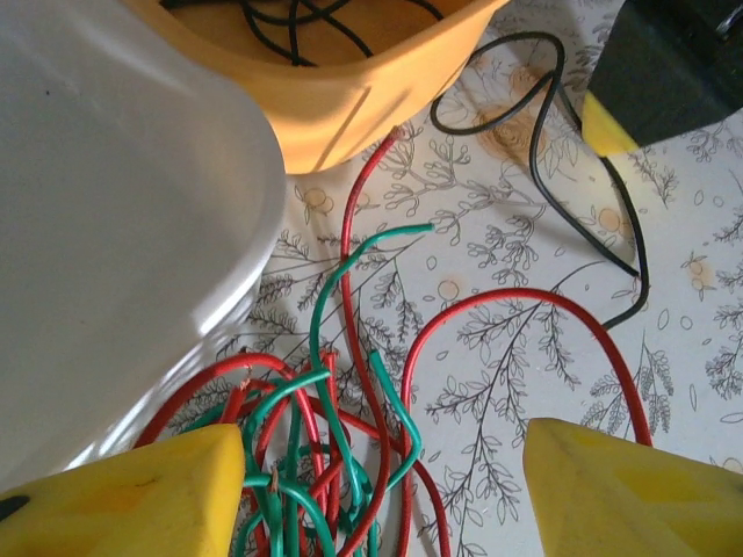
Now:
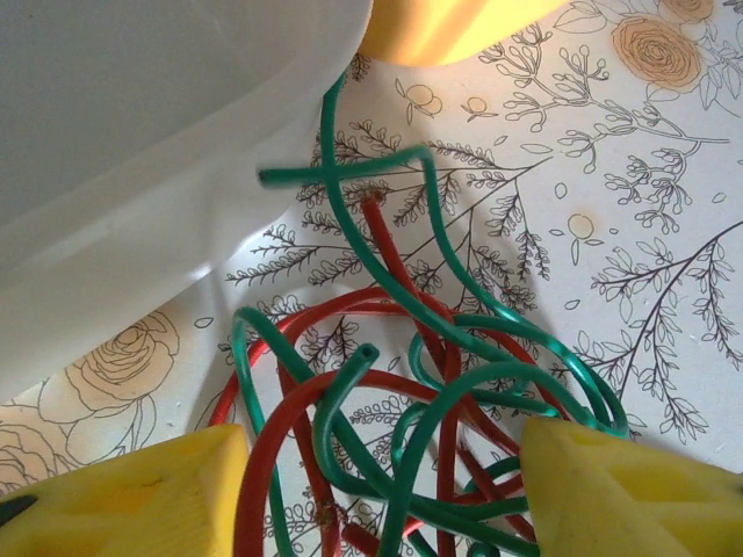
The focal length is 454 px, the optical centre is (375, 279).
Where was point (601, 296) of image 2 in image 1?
[465, 345]
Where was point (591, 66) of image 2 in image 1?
[455, 153]
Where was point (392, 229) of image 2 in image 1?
[297, 313]
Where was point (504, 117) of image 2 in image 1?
[384, 207]
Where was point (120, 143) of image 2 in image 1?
[74, 271]
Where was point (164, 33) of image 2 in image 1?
[103, 174]
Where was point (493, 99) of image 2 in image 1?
[375, 192]
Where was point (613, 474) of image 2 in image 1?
on the gripper
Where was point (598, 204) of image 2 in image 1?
[462, 270]
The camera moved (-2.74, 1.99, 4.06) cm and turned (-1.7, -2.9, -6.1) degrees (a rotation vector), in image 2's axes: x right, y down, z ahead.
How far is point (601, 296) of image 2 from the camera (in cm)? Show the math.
Match in image 1: (465, 345)
Lens distortion: small
Corrected for the turn = (465, 345) rotated by (1.7, 2.9, 6.1) degrees = (482, 342)
Parallax in x = 482 - 601 = -119 px
Pixels from centre = 482 - 375 = 107 px
Depth = (focal length * move right - pixels from centre * move ahead) / parallax = (454 * (-2.74) - 107 * 4.06) / (-119) = (-1243.96 - 434.42) / (-119) = -1678.38 / (-119) = 14.1 cm
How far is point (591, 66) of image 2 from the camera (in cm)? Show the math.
Match in image 1: (455, 153)
Lens distortion: small
Corrected for the turn = (455, 153) rotated by (1.7, 2.9, 6.1) degrees = (494, 148)
Parallax in x = 494 - 591 = -97 px
Pixels from centre = 494 - 375 = 119 px
Depth = (focal length * move right - pixels from centre * move ahead) / parallax = (454 * (-2.74) - 119 * 4.06) / (-97) = (-1243.96 - 483.14) / (-97) = -1727.1 / (-97) = 17.8 cm
